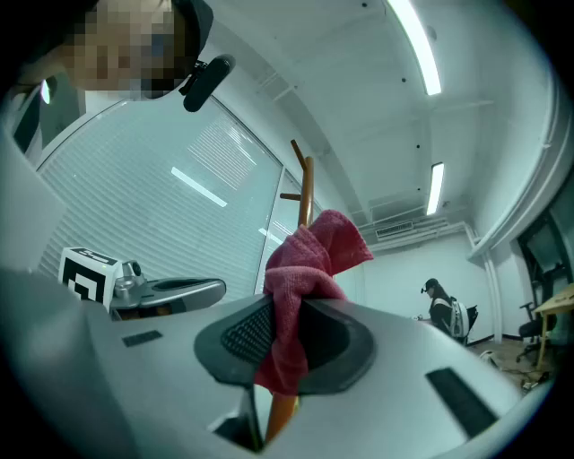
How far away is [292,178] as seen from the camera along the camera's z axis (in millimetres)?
1211

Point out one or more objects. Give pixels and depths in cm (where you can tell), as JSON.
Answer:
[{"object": "person", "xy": [445, 309]}, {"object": "pole", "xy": [306, 193], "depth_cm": 31.1}, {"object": "red cloth", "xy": [303, 278], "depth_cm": 9.2}]

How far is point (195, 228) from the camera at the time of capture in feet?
1.633

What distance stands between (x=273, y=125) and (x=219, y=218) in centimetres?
116.4

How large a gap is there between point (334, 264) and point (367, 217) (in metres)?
3.098

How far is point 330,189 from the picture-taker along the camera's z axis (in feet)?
6.661

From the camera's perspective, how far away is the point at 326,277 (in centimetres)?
9.3

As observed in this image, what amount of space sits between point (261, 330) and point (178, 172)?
68.5 cm

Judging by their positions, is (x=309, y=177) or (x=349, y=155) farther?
(x=349, y=155)

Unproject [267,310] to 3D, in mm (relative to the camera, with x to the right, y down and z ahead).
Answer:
(-13, 56, 84)

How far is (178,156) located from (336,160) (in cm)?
199.8

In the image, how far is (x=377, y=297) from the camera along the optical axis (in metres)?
2.465

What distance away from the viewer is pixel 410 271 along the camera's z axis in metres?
2.224

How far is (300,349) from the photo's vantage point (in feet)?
0.285

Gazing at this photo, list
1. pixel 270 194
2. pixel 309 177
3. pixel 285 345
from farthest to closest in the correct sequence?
pixel 270 194
pixel 309 177
pixel 285 345

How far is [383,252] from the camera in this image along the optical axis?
2.815m

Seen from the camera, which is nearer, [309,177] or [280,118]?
[309,177]

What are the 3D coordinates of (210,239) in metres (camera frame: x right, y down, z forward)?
(-0.331, 0.047, 0.538)
